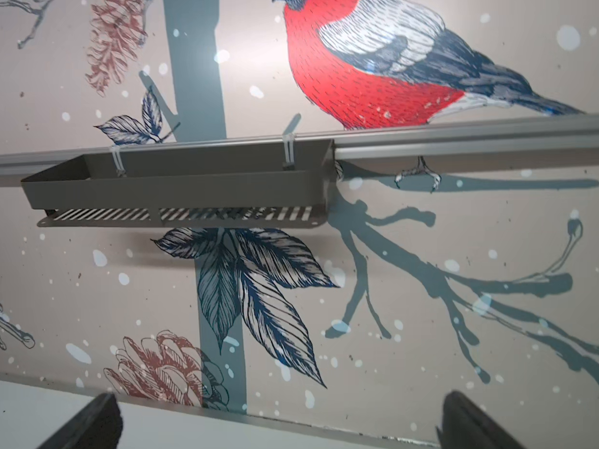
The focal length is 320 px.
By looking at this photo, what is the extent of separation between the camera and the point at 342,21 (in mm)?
449

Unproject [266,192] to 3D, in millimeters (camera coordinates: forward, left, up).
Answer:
(334, 35, 31)

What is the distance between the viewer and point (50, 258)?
62.1cm

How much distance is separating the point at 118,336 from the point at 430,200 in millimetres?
604

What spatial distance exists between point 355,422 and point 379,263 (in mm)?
252

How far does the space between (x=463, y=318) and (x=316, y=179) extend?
0.314 meters

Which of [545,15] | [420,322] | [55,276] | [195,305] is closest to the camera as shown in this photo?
[545,15]

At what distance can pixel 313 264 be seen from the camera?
517 mm

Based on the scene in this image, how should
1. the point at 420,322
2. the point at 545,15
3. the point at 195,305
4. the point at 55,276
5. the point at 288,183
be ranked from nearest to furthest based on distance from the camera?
1. the point at 288,183
2. the point at 545,15
3. the point at 420,322
4. the point at 195,305
5. the point at 55,276

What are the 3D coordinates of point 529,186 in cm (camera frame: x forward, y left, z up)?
(43.1, -29.1, 4.5)

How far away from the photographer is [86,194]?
37.9 centimetres

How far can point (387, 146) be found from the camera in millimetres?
420

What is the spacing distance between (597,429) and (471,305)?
21.7 centimetres

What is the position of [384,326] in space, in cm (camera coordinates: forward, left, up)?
(50.7, -12.9, -14.6)

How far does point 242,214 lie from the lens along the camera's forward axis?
0.395 m

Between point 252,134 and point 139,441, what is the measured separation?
48.1 cm

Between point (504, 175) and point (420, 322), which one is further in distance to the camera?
point (420, 322)

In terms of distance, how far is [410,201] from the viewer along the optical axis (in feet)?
1.539

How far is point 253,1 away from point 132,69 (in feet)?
0.749

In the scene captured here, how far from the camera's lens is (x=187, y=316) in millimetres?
581

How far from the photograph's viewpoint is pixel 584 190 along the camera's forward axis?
1.370 ft

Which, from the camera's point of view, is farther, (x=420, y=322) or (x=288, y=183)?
(x=420, y=322)

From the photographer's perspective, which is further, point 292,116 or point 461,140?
point 292,116
